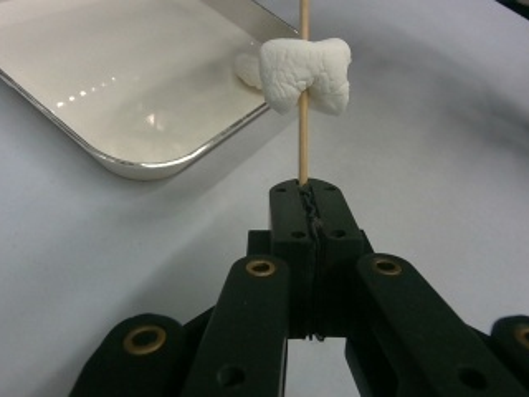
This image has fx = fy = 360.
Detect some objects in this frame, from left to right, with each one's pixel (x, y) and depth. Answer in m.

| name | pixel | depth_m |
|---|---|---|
| white marshmallow | [247, 68] | 0.215 |
| white marshmallow | [288, 66] | 0.126 |

